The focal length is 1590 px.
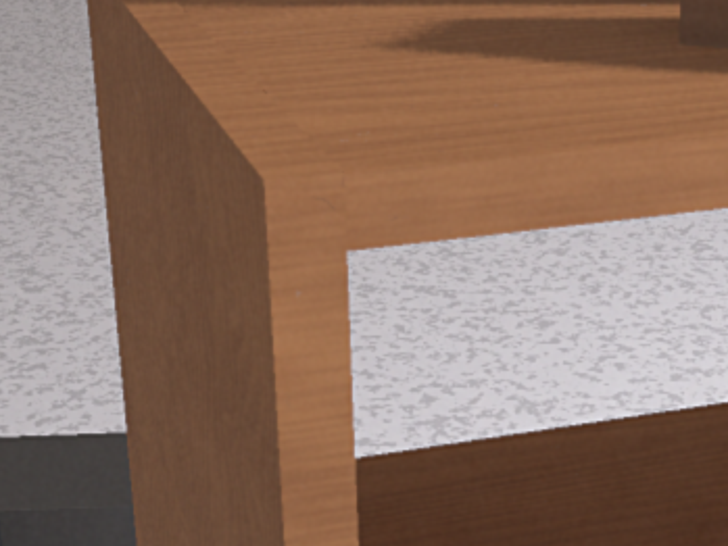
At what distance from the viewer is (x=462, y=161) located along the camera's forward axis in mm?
241

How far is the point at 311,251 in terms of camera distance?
238 mm

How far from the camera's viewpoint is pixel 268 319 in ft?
0.798

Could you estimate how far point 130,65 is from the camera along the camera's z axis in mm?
385

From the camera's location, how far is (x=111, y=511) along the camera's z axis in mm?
1213

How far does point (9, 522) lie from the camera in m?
1.215

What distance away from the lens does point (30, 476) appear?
49.81 inches

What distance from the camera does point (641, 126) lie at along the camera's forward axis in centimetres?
25.9

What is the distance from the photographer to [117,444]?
131.4cm
